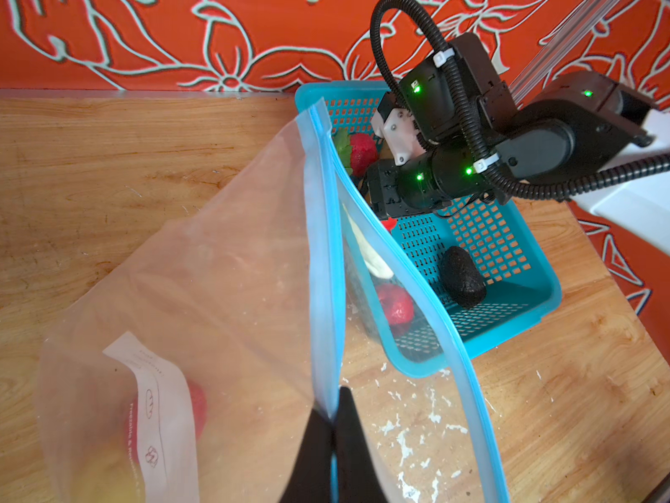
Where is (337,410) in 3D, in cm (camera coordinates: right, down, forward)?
(0.1, 4.2, 8.2)

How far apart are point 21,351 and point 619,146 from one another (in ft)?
1.69

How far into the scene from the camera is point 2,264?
11.41 inches

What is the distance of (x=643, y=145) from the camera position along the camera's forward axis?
0.17m

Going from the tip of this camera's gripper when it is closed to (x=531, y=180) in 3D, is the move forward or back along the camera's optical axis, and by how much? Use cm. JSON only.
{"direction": "forward", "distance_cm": 12.1}

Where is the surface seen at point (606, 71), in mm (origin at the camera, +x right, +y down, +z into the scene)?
(555, -345, 571)

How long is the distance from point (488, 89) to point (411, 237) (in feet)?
0.81

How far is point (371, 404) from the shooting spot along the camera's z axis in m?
0.35

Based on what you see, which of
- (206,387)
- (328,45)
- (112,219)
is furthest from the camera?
(328,45)

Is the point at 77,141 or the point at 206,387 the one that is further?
the point at 77,141

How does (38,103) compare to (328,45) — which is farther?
(328,45)

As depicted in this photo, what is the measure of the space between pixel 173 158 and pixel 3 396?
289 mm

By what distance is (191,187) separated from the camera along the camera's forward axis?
1.248ft

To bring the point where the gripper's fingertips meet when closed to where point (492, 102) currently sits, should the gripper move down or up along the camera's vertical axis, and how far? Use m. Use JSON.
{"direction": "up", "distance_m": 0.164}

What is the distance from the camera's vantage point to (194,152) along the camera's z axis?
400 millimetres

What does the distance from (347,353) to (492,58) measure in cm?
66.9

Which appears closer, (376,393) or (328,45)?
(376,393)

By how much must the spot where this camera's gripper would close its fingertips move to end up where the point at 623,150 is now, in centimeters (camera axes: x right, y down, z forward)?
(18.4, -10.7, 8.3)

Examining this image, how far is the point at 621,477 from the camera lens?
1.347 ft

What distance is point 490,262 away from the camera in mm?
425

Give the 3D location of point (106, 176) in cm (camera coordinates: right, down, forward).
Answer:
(-29.2, -9.0, 35.2)

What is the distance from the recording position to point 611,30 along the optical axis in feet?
1.81

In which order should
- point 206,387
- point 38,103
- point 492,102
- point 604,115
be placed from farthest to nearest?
point 38,103
point 206,387
point 492,102
point 604,115

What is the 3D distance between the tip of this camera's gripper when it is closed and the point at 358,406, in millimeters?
280

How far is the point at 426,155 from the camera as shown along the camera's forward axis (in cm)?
30.3

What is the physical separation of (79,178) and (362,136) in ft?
1.24

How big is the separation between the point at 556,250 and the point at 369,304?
477 mm
